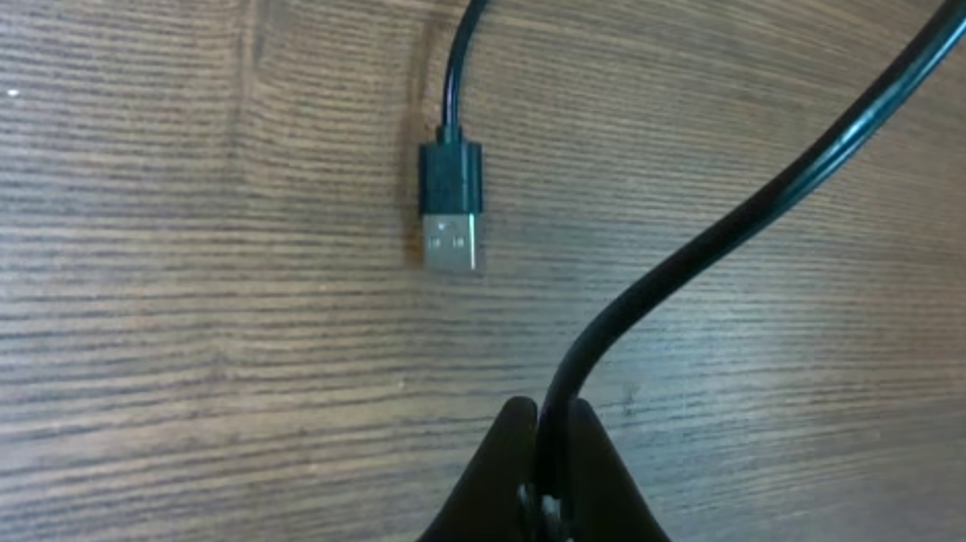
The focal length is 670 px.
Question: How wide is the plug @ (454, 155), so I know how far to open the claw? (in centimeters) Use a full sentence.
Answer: Edge to edge, the plug @ (454, 155) spans 1.3 centimeters.

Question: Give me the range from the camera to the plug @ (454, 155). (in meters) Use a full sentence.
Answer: In camera coordinates, the plug @ (454, 155) has a depth of 0.151 meters.

